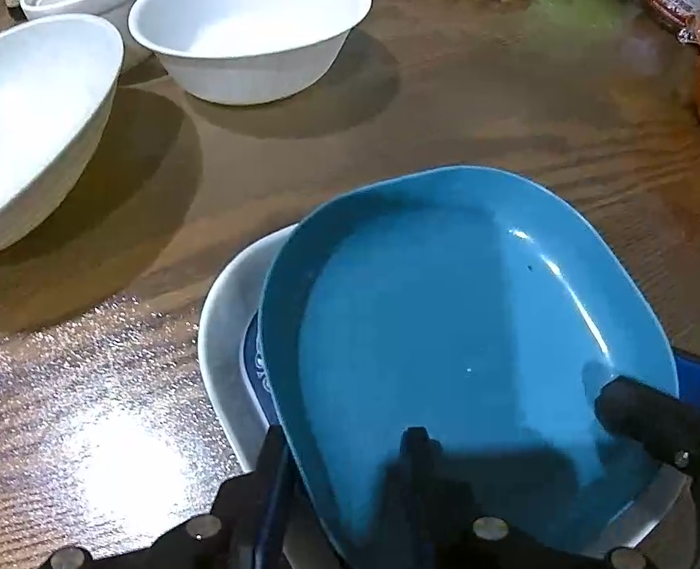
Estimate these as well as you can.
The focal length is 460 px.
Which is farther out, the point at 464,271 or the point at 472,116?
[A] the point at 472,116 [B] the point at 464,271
A

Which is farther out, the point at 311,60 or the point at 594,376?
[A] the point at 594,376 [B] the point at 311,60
B

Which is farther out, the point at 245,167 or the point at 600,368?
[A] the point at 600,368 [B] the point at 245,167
B

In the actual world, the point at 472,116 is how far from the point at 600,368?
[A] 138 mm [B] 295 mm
A

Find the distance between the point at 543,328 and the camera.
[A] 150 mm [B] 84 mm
A

